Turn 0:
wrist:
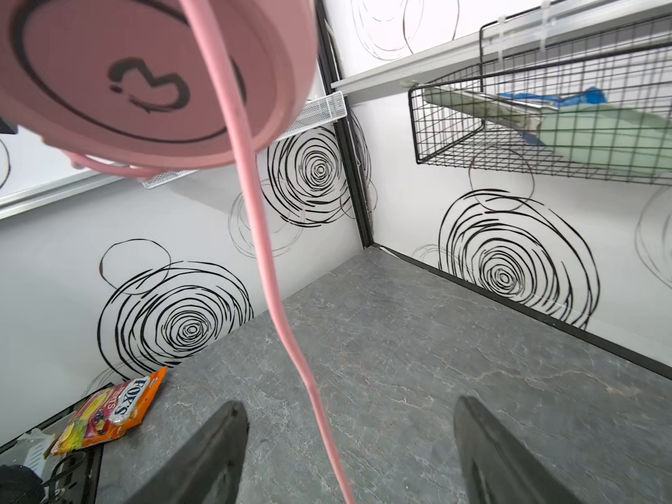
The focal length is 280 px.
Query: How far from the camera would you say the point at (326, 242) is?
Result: The point at (326, 242) sits about 85.6 cm away.
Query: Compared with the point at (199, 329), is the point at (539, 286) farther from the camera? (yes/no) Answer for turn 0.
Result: no
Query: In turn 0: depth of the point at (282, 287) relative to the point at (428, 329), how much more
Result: By about 29.1 cm.
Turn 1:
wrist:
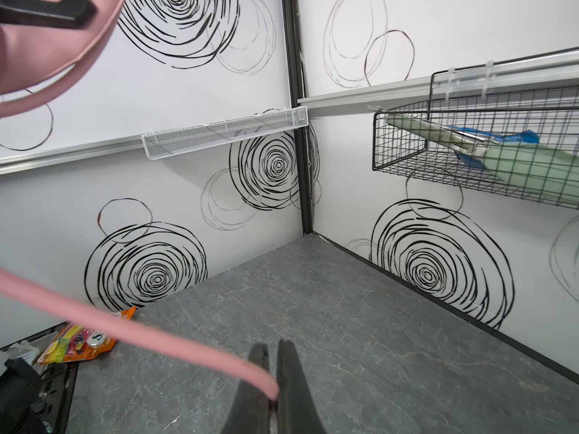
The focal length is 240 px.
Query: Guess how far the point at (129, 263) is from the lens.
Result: Close to 63.9 cm.
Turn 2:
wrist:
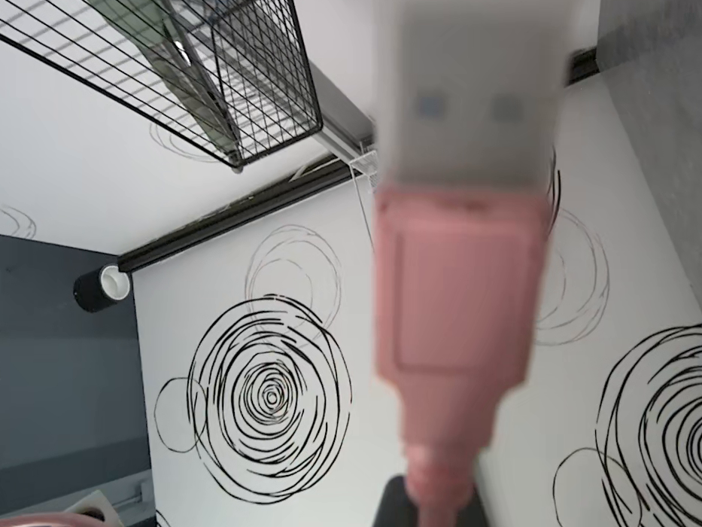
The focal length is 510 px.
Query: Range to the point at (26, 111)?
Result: Close to 62.9 cm.
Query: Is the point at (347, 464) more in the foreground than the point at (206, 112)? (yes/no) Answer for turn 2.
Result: no
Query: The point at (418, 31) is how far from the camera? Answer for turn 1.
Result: Depth: 48.0 cm.
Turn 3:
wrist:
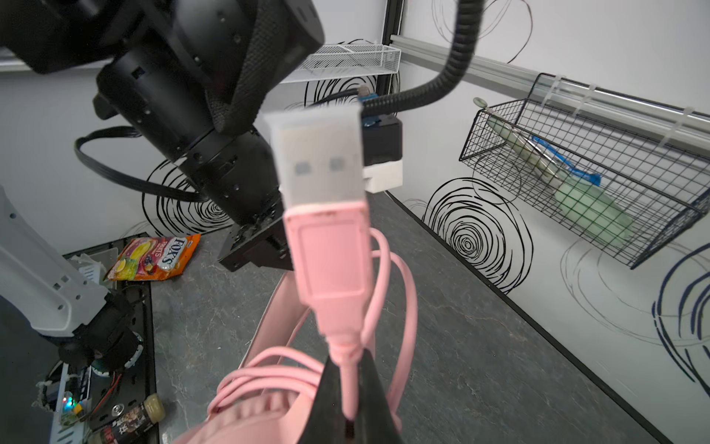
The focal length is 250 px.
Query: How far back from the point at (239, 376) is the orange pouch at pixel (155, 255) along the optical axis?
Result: I'd say 39.6 cm.
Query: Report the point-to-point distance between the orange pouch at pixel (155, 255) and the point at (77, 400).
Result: I get 25.9 cm.
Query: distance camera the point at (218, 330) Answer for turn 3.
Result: I'd say 49.6 cm.
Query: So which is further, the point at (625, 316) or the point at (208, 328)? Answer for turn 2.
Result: The point at (208, 328) is further.
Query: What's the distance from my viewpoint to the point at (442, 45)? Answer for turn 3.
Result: About 61.5 cm from the camera.
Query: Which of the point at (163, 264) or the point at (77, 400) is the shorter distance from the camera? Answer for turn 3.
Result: Should be the point at (77, 400).
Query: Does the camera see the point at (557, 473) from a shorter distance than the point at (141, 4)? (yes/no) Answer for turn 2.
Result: no
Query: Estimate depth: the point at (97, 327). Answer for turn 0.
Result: Around 61.9 cm.
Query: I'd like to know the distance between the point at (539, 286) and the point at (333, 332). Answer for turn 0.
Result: Somewhere around 40.6 cm.
